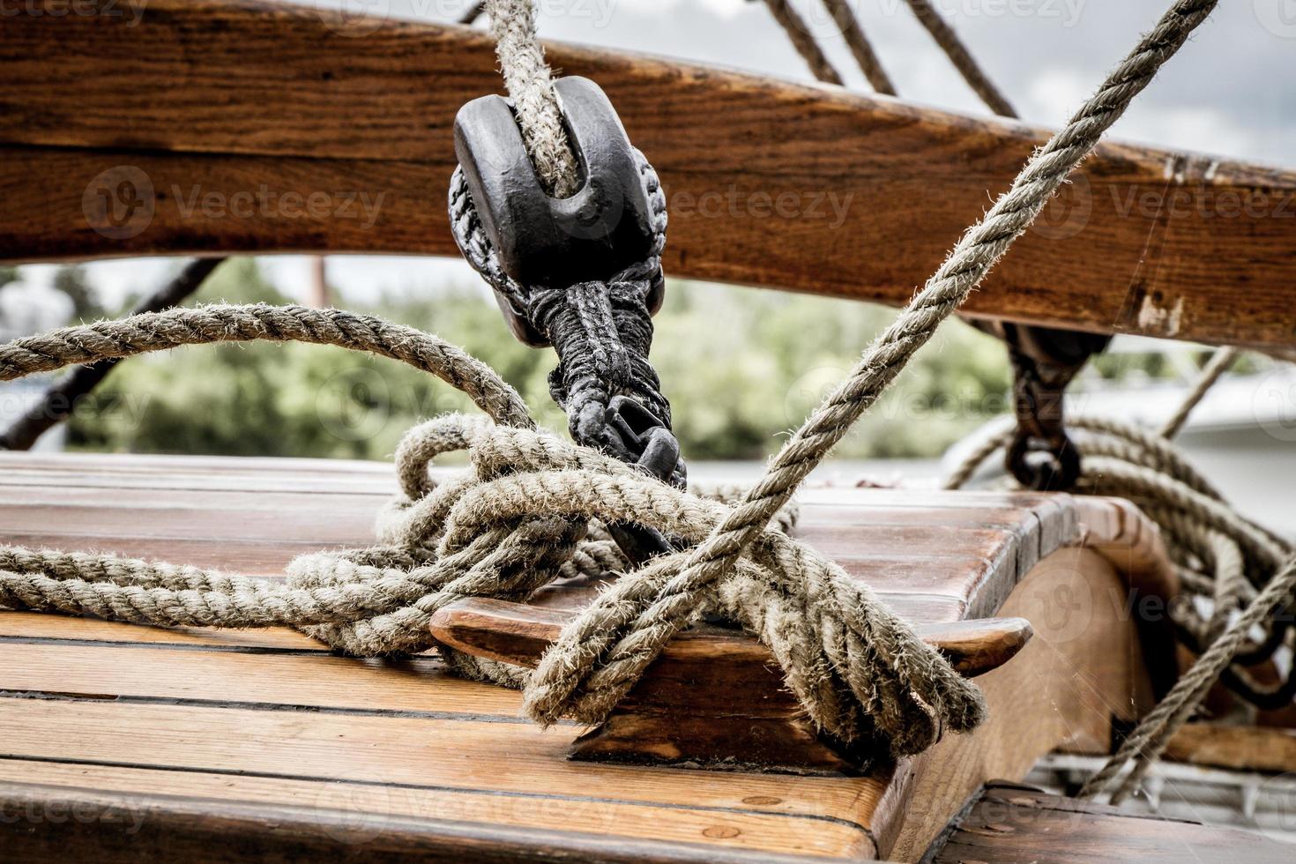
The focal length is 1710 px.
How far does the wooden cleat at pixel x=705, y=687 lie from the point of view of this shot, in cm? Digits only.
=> 89.9
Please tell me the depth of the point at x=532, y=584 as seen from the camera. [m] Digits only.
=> 1.031
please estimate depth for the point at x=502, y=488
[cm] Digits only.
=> 100.5
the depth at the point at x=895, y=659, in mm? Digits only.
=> 856
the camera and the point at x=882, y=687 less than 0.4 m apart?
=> No.
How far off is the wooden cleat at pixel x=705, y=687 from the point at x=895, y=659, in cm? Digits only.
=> 10.5
